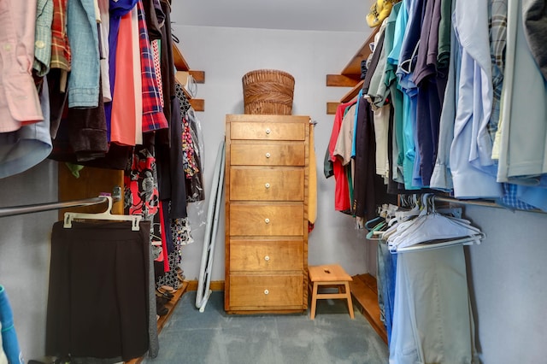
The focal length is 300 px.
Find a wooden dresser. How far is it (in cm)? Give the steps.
Position in the image: (267, 214)
Edge pixels: (265, 311), (267, 116)
Span in the image = √((267 − 265)² + (311 − 116)²) = 195 px
Actual span ≈ 126.2 cm
Distance from the camera = focal length × actual span / span in the image = 300 × 126.2 / 195 = 194.2 cm
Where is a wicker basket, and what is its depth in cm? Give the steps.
Position in the image: (267, 92)
Edge pixels: (243, 88), (292, 96)
Span in the image = √((292 − 243)² + (96 − 88)²) = 50 px
Actual span ≈ 33.4 cm
Distance from the camera = focal length × actual span / span in the image = 300 × 33.4 / 50 = 200.4 cm
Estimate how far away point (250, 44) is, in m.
2.462
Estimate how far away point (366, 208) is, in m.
1.708
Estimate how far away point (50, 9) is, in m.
0.804
